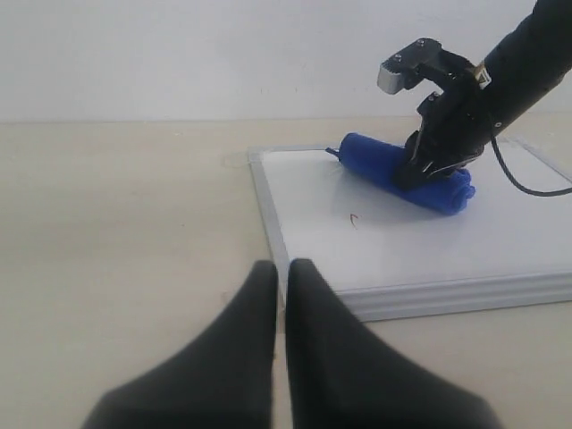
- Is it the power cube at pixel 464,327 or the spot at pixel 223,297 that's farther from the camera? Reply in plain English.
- The camera can't see the power cube from here.
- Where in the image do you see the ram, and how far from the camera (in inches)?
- I can't find the ram in this picture.
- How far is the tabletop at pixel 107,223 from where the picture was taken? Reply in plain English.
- The range from the camera to the tabletop at pixel 107,223 is 17.7 inches.
